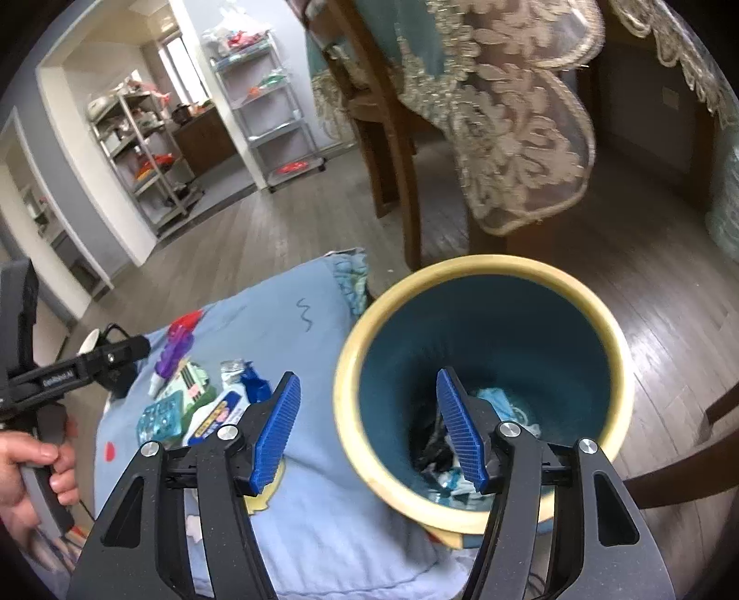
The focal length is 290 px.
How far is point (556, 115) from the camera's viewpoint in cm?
14.9

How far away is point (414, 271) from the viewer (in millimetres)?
699

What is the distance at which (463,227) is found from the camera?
0.759 metres

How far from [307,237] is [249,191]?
101.3 centimetres

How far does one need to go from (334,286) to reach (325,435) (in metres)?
0.198

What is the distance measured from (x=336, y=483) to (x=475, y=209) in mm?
315

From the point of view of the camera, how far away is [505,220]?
267 millimetres

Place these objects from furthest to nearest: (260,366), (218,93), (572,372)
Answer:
(218,93)
(260,366)
(572,372)

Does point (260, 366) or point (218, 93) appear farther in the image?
point (218, 93)

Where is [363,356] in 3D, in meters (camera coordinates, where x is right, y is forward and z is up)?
(-0.006, 0.259, -0.047)

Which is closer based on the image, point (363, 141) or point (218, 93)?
point (363, 141)

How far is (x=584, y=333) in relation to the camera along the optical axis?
219 mm

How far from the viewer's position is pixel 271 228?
1115 mm

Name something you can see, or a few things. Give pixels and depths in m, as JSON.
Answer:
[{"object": "trash bin", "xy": [481, 277], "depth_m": 0.287}]

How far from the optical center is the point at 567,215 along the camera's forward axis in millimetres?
667

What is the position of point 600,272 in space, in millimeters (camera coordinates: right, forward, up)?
(552, 514, 78)

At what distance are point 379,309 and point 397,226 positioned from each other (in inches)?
24.48

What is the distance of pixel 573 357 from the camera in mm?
242
